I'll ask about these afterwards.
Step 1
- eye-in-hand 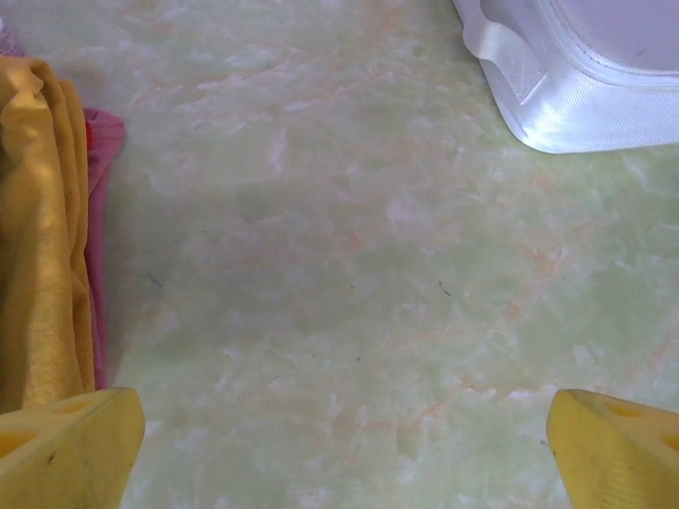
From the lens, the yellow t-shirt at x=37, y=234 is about 20cm away.
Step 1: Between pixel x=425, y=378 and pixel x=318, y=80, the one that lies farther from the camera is pixel x=318, y=80.
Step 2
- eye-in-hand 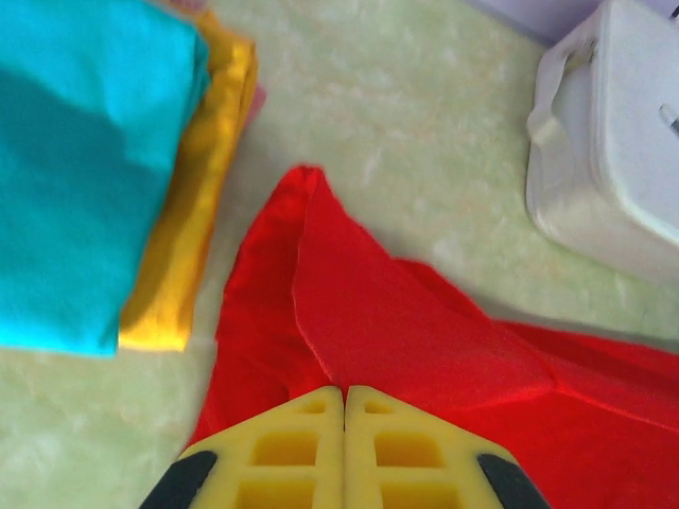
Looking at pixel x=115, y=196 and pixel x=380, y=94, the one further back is pixel x=380, y=94.
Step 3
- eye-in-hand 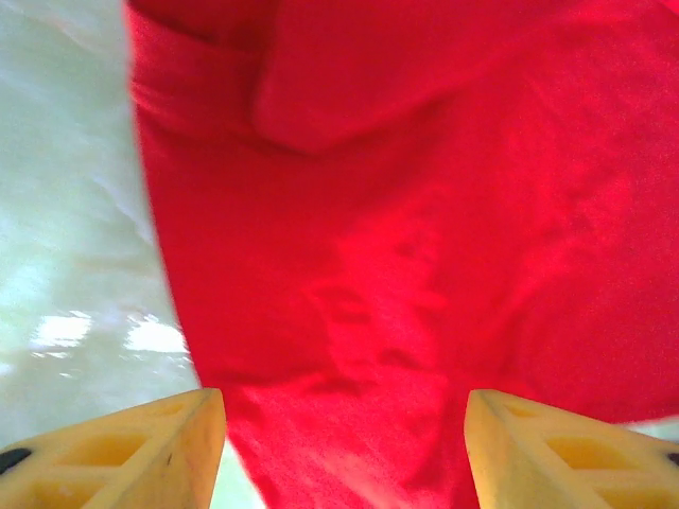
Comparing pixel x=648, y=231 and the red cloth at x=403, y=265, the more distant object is pixel x=648, y=231.
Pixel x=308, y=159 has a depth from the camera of 17cm.
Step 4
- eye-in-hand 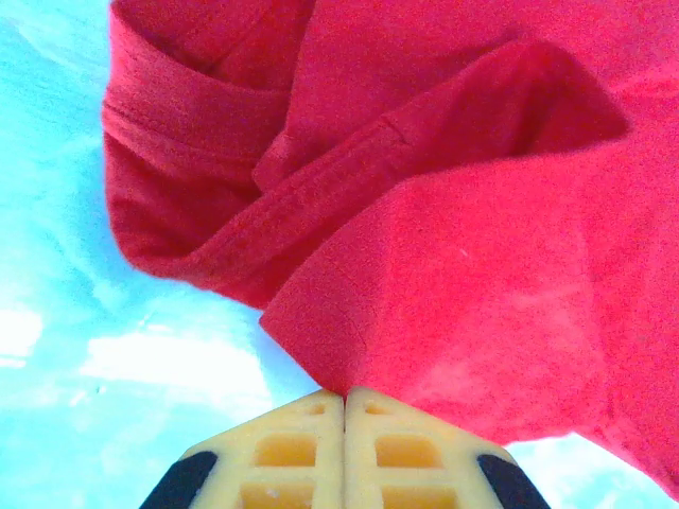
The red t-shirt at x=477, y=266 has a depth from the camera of 16cm.
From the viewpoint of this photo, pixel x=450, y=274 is 16cm away.
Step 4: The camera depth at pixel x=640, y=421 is 24cm.
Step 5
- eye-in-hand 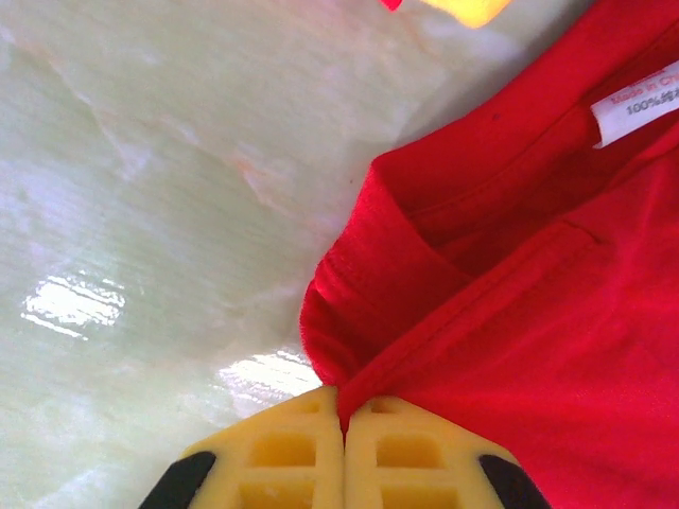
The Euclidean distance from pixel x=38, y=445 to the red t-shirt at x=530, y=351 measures 12cm.
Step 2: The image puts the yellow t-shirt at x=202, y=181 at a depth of 26cm.
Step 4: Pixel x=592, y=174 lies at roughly 18cm from the camera.
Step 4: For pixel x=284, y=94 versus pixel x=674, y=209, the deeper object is pixel x=674, y=209.
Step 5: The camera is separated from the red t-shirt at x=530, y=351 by 11cm.
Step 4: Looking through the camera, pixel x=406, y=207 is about 13cm away.
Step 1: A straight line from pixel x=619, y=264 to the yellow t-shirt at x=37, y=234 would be 39cm long.
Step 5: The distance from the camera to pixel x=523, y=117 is 10cm.
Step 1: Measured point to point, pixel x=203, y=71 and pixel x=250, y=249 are 16cm apart.
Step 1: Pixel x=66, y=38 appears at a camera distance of 32cm.
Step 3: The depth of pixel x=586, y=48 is 21cm.
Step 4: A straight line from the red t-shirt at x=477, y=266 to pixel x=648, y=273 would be 12cm long.
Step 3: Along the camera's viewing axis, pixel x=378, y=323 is 20cm out.
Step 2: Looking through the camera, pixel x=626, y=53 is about 40cm away.
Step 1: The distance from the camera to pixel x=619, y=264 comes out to 32cm.
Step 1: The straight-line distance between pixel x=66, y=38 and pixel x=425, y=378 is 36cm.
